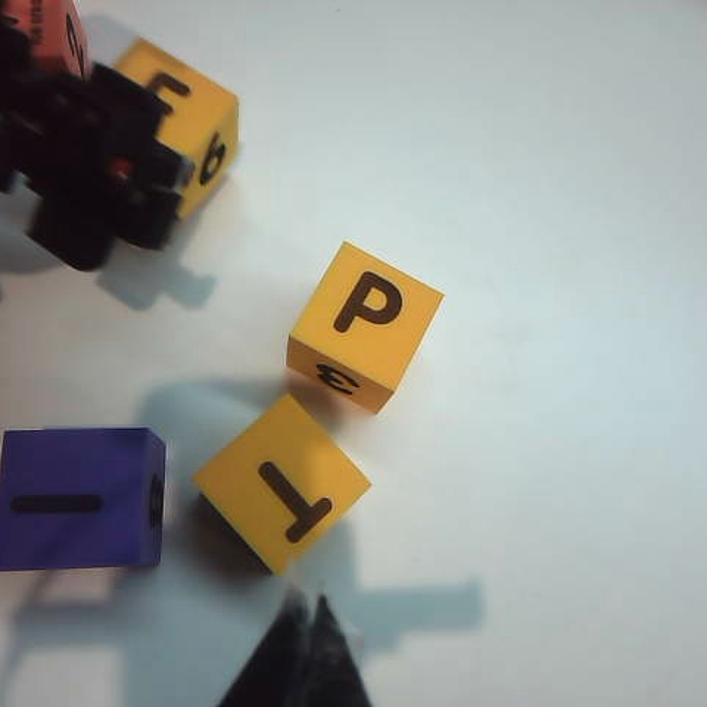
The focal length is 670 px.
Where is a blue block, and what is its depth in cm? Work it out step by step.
Position in the image: (80, 492)
Opposite edges: (77, 429), (77, 567)
Size in the image = 567 - 429 = 138 px
Real size ~ 5.0 cm
Distance from the camera = focal length * real size / size in the image = 670 * 5.0 / 138 = 24.3 cm
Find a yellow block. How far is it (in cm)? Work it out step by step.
Position in the image: (283, 482)
Opposite edges: (234, 526), (331, 440)
Size in the image = sqrt((331 - 234)**2 + (526 - 440)**2) = 130 px
Real size ~ 4.9 cm
Distance from the camera = focal length * real size / size in the image = 670 * 4.9 / 130 = 25.3 cm
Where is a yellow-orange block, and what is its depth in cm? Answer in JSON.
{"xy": [202, 121], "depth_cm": 28.3}
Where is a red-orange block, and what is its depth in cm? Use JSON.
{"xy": [50, 22], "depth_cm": 29.8}
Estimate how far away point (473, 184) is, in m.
0.367
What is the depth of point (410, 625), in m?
0.298
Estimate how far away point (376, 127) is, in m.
0.367
